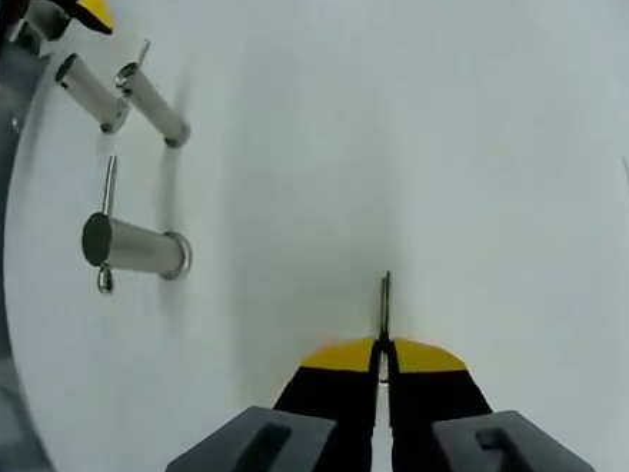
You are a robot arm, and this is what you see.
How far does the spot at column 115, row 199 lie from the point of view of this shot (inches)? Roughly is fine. 6 in
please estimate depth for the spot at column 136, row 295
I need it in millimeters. 155 mm
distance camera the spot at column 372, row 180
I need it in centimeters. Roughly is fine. 16 cm
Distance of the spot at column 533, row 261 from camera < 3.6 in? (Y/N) N
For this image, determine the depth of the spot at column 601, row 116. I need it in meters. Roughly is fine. 0.16 m
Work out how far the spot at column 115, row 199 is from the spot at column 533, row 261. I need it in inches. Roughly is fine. 10 in
